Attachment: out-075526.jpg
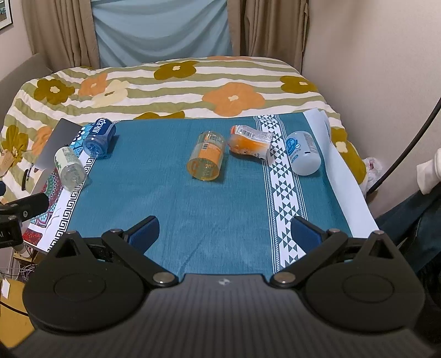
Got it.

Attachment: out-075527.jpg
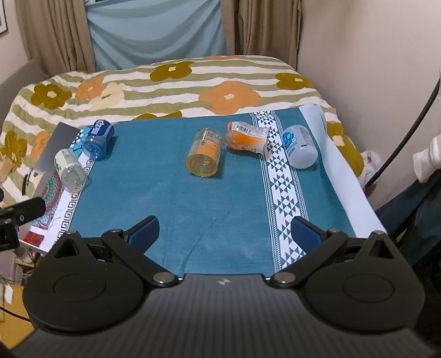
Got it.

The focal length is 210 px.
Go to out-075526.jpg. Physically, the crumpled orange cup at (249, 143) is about 3.2 inches in length.
